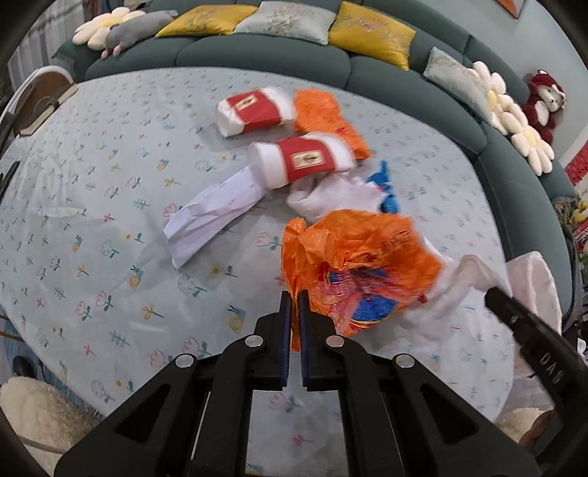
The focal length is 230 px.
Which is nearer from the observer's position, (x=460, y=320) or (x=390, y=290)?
(x=390, y=290)

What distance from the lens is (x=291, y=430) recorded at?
0.416ft

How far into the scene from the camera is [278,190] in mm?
230

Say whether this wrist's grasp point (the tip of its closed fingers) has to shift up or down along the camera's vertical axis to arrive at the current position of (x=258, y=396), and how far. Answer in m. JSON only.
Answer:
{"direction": "down", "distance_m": 0.084}

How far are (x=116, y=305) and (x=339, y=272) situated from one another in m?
0.19

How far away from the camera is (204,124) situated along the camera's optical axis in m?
0.27

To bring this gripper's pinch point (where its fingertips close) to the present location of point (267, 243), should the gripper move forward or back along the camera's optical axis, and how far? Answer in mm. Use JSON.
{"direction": "forward", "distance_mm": 69}

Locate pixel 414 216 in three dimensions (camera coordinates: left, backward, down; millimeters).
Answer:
(-148, -252, -27)

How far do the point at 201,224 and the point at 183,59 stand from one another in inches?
36.59

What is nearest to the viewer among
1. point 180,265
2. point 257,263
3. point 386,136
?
point 180,265

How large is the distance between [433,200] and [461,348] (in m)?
0.20

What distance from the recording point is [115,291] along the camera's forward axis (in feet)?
0.49

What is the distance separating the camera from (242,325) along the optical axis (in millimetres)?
162

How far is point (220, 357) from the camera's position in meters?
0.07

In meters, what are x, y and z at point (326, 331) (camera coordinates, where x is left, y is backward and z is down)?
(-0.013, -0.088, 0.039)

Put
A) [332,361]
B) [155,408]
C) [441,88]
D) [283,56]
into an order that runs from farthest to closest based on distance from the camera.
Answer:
[441,88], [283,56], [332,361], [155,408]

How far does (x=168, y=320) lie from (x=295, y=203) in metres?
0.15

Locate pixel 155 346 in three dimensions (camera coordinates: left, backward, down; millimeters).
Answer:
(110, -138, 86)

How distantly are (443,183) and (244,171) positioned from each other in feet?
1.01

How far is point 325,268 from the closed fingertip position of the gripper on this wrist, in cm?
2.6

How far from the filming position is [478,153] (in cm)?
72.3

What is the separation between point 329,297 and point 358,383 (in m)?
0.08

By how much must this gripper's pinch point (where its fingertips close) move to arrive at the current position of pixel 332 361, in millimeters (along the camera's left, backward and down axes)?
(-14, 60, 9)

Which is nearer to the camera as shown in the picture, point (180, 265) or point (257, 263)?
point (180, 265)

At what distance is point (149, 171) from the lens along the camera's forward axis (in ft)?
0.71

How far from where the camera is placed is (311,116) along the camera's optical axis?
269 mm

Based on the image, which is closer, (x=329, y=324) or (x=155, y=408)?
(x=155, y=408)
